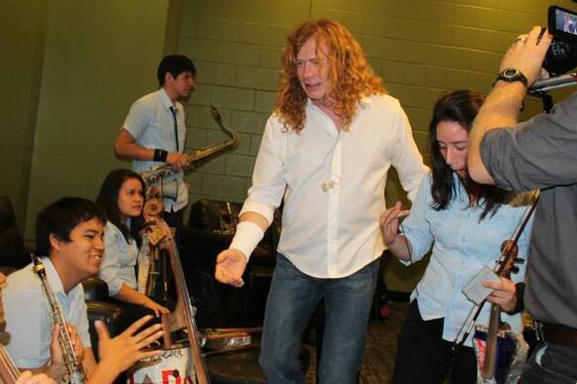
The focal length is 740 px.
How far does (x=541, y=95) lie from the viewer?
175cm

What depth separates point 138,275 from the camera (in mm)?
3911

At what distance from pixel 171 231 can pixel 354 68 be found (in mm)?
1252

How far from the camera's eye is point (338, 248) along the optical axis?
8.29ft

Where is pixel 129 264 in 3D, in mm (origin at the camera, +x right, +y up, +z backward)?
(-805, -367, -3758)

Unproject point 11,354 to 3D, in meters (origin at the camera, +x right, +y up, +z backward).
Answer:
(-0.84, -0.50, -2.26)

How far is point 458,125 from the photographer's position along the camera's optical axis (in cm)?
223

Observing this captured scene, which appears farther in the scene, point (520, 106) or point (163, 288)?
point (163, 288)

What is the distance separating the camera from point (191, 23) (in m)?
6.57

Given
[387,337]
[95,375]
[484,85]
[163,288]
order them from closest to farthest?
[95,375] → [163,288] → [387,337] → [484,85]

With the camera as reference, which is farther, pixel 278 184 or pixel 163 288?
pixel 163 288

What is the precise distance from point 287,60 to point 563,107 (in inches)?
54.2

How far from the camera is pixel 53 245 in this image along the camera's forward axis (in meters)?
2.72

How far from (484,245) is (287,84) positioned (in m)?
0.89

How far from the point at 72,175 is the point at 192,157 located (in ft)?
3.37

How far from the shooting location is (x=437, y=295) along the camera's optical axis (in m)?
2.32

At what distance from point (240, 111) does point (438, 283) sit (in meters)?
4.50

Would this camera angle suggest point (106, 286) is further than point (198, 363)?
Yes

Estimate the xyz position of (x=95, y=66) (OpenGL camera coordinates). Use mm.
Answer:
(-1487, 966, -5676)

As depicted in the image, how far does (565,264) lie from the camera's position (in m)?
1.48

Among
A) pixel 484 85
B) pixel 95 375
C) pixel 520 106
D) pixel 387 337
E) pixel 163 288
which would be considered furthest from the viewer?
pixel 484 85

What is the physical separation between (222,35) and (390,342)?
3.05 metres

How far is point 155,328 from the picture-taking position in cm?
219
